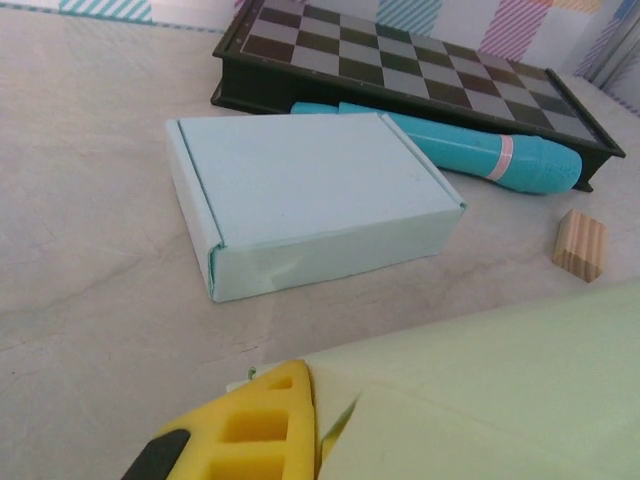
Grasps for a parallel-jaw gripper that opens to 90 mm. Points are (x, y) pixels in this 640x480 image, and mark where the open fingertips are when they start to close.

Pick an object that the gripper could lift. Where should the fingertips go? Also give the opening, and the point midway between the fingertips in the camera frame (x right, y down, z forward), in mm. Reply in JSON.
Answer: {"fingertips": [[543, 230], [609, 265]], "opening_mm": 52, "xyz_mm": [198, 5, 294]}

